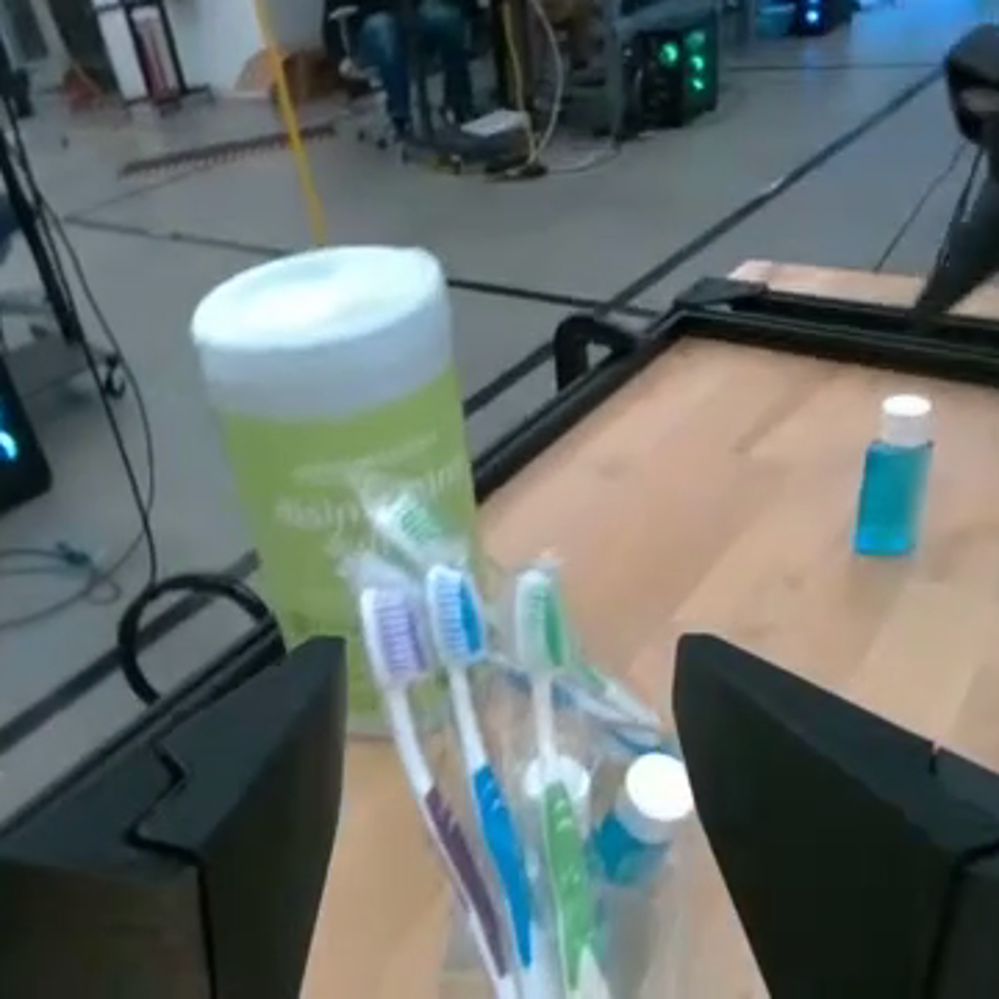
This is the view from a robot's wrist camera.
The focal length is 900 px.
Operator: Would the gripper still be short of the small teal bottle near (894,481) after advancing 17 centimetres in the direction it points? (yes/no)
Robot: yes
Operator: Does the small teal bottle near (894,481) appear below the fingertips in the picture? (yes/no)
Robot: no
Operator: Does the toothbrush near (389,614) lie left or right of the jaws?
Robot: left
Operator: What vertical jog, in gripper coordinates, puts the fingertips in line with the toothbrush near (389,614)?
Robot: down 68 millimetres
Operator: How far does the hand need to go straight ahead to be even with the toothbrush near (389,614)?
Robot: roughly 149 millimetres
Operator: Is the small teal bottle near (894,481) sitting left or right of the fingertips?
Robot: right
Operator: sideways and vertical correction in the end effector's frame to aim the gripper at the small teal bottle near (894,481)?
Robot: right 238 millimetres, then down 93 millimetres
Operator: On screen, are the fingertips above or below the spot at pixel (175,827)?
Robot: above
